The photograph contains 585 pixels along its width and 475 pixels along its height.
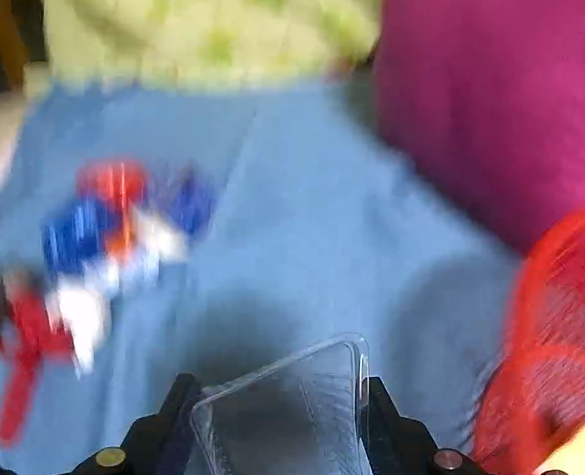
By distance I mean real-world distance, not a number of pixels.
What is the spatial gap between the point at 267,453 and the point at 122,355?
5.72 inches

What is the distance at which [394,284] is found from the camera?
1.068 feet

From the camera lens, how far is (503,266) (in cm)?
32.5

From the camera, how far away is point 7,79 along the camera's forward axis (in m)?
0.83

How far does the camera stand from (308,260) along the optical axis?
0.35m

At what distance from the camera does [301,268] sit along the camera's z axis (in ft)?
1.13

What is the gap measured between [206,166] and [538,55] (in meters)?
0.40

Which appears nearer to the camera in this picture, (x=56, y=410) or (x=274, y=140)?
(x=56, y=410)

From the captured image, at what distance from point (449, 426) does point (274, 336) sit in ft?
0.49

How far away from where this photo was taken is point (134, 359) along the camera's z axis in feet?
0.94

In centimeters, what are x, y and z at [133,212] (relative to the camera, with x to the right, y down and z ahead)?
(-16.0, -2.8, 37.3)

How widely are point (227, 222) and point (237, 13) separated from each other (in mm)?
646

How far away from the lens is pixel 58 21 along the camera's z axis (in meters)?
0.86

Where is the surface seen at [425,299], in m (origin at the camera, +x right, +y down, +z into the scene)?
(0.111, 0.050, 0.311)

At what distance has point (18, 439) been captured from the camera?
0.788ft

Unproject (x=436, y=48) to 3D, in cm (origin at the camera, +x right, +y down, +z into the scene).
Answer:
(12.0, -16.0, 28.4)

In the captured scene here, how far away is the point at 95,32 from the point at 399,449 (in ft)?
3.81

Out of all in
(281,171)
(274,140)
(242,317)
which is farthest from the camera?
(274,140)

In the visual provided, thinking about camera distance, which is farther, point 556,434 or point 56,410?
point 56,410

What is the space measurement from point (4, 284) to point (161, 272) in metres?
0.20

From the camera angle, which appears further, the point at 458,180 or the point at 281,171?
the point at 281,171

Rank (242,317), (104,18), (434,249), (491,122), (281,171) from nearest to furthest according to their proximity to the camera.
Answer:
(491,122) → (242,317) → (434,249) → (281,171) → (104,18)

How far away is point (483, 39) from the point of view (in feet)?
0.78
